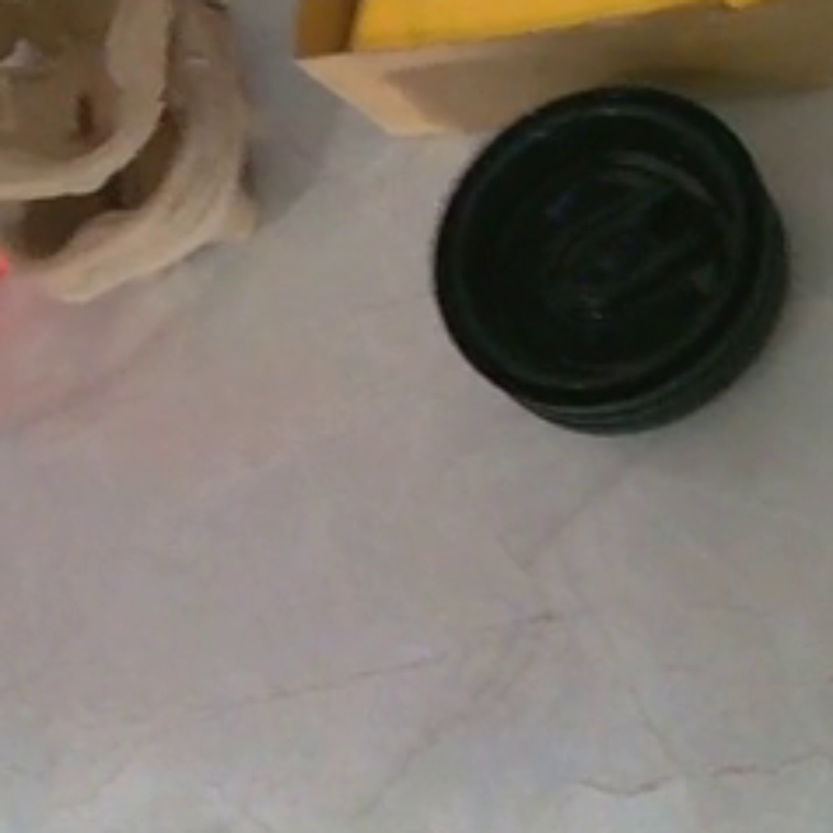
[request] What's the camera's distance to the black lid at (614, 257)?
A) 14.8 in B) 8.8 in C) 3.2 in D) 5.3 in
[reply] A
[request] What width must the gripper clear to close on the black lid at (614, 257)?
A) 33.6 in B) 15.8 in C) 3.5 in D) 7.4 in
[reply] C
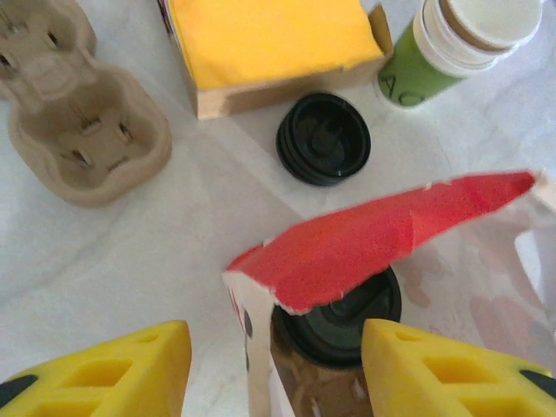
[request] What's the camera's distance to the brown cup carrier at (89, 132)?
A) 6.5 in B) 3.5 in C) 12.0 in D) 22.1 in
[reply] C
